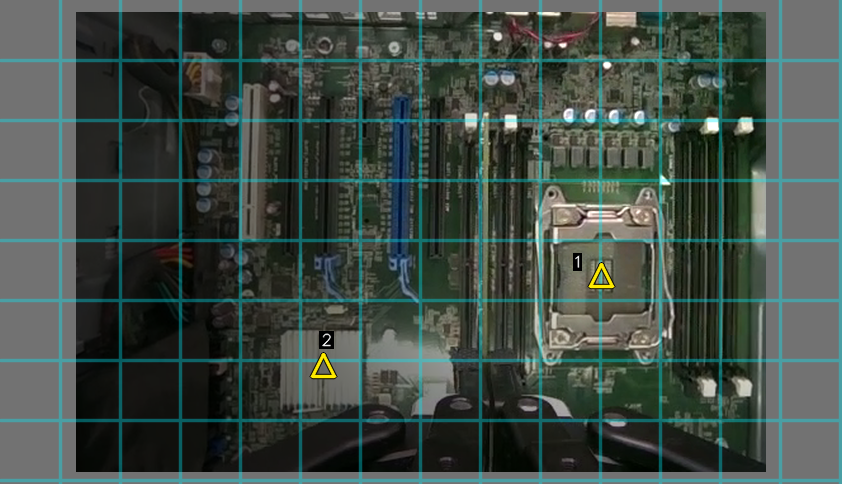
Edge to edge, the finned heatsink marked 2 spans 4.6 cm.
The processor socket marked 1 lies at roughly 29.1 cm from the camera.
